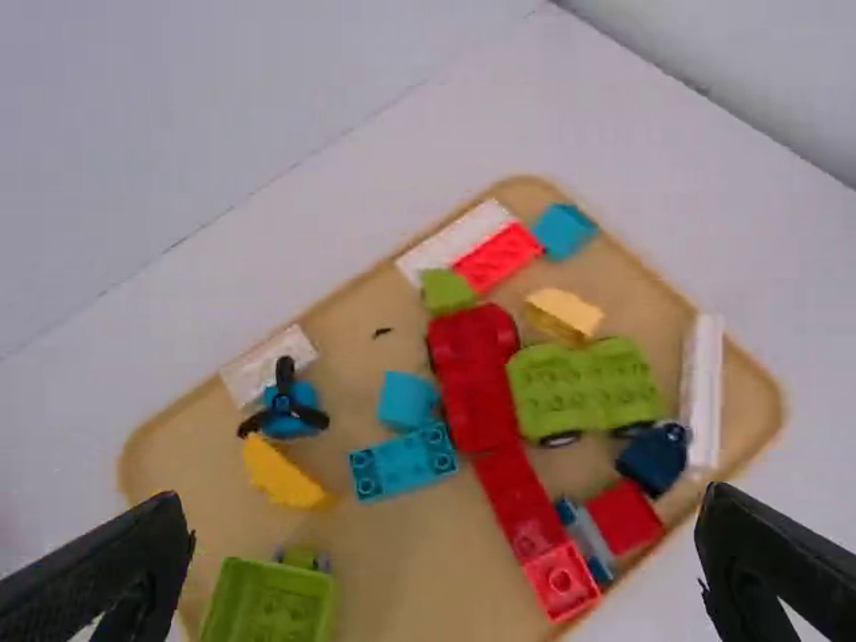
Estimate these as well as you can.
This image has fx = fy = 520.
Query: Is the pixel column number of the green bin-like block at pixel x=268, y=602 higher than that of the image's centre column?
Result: No.
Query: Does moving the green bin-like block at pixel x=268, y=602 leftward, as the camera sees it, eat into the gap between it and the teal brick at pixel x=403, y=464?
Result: No.
